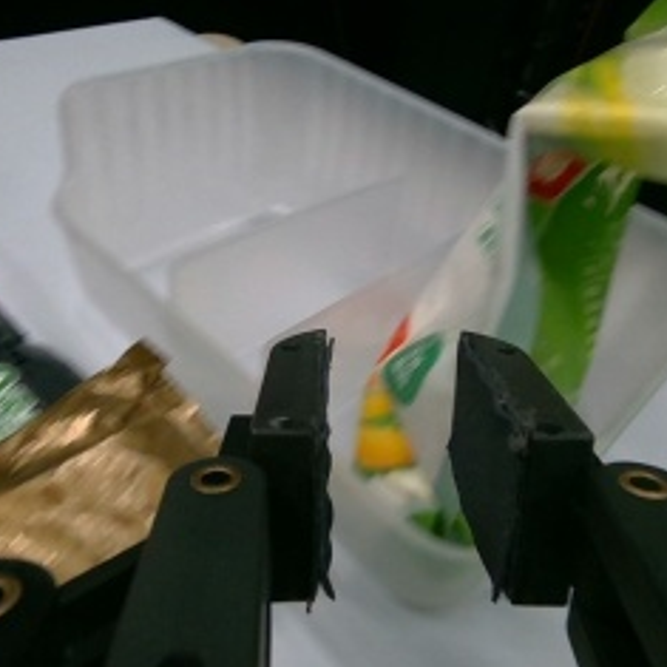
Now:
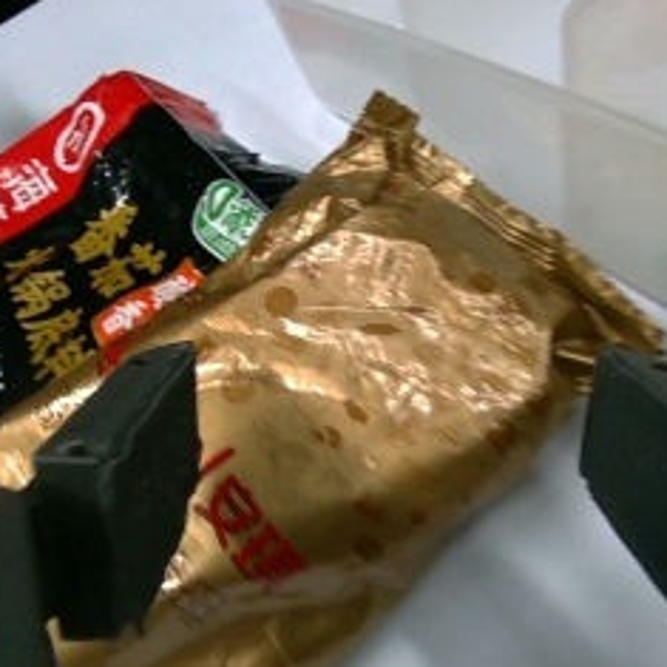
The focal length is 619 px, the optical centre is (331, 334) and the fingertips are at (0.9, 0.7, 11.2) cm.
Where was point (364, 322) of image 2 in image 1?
[112, 514]
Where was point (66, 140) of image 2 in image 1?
out of view
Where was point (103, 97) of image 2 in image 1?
out of view
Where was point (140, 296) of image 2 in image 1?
out of view
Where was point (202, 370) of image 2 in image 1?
out of view
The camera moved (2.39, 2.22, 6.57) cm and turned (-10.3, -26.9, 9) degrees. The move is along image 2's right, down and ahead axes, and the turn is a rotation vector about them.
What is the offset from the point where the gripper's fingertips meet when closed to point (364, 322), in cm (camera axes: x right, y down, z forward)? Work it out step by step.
In image 1: (112, 514)
Lens distortion: small
With the camera's turn undone = (112, 514) rotated by (10.3, 26.9, -9) degrees = (433, 399)
Shift in y = 399 - 322 = 77 px
Pixels from centre = 399 - 334 = 65 px
Depth = (focal length * move down - pixels from centre * move ahead) / shift = (619 * 2.22 - 65 * 6.57) / 77 = (1374.18 - 427.05) / 77 = 947.13 / 77 = 12.3 cm
Right of the camera = (x - centre x) * depth / focal length = (364 - 331) * 12.3 / 619 = 0.7 cm
Down from the camera = (y - centre y) * depth / focal length = (322 - 334) * 12.3 / 619 = -0.2 cm
Offset = (right, down, depth) - fingertips = (0.7, -0.2, 12.3) - (0.9, 0.7, 11.2) = (-0.2, -0.9, 1.1) cm
Would the fingertips close on that exact spot? maybe
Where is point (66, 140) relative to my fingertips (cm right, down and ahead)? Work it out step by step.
In image 1: out of view, so can't triangulate
Depth ~ 22.8 cm
Right of the camera = (x - centre x) * depth / focal length = (66 - 331) * 22.8 / 619 = -9.8 cm
Down from the camera = (y - centre y) * depth / focal length = (140 - 334) * 22.8 / 619 = -7.1 cm
Offset = (right, down, depth) - fingertips = (-9.8, -7.1, 22.8) - (0.9, 0.7, 11.2) = (-10.7, -7.8, 11.6) cm
Would the fingertips close on that exact spot? no
